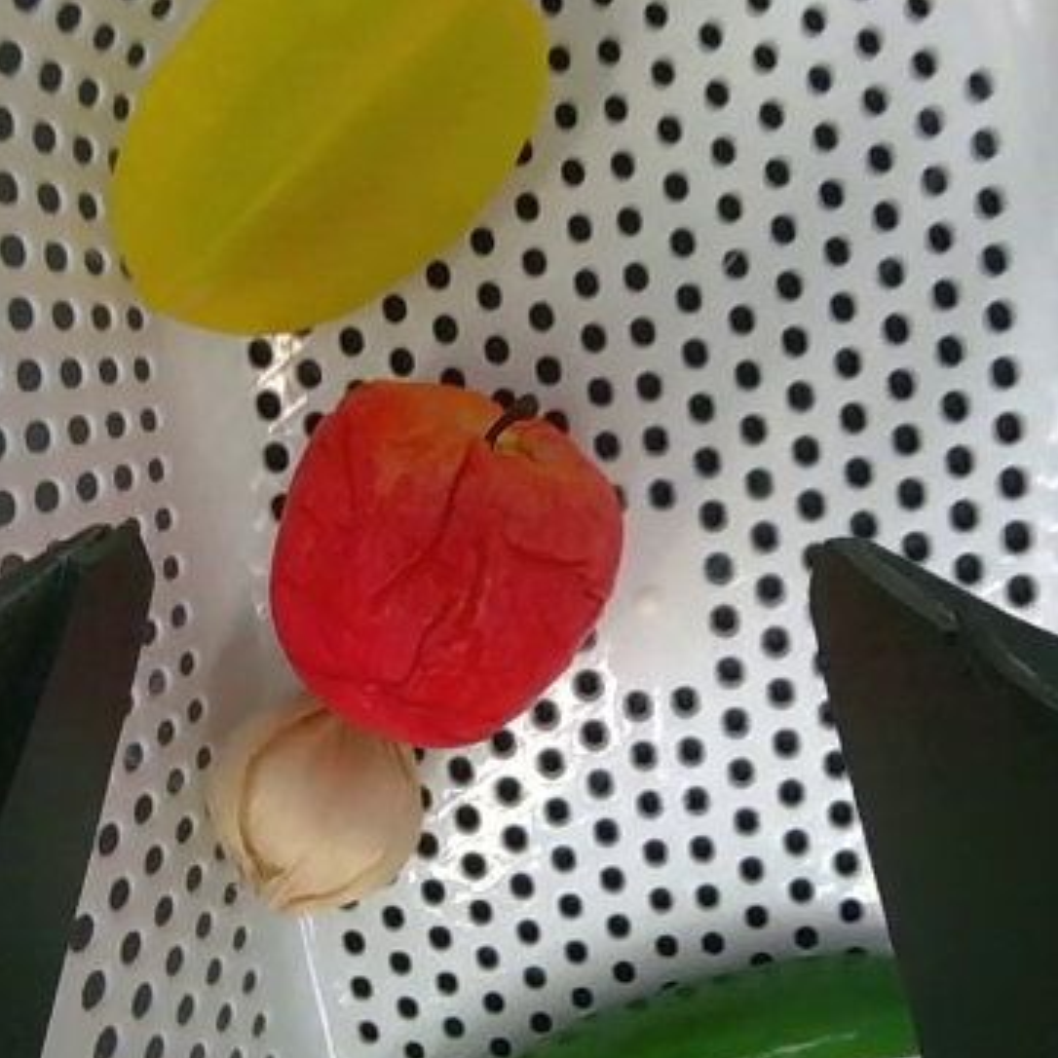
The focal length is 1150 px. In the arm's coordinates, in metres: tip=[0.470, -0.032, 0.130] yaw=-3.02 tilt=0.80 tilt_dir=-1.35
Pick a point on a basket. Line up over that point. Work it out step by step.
Basket: at (960, 211)
Spot straight below the gripper: (508, 508)
Gap right in the picture ≈ 0.089 m
Gap up in the picture ≈ 0.055 m
Picture right, in the arm's axes = (cos(yaw), sin(yaw)) = (cos(-3.02), sin(-3.02)) = (-0.993, -0.121)
Picture up, in the arm's axes = (-sin(yaw), cos(yaw)) = (0.121, -0.993)
Move = gap right × picture right + gap up × picture up = 0.089 × (-0.993, -0.121) + 0.055 × (0.121, -0.993) = (-0.082, -0.065) m
Target = tip + move = (0.470, -0.032) + (-0.082, -0.065) = (0.388, -0.097) m
Distance to move = √((-0.082)² + (-0.065)²) = 0.105 m
Lined up to begin with (within 0.02 m)? 0.105 ≥ 0.02, so no
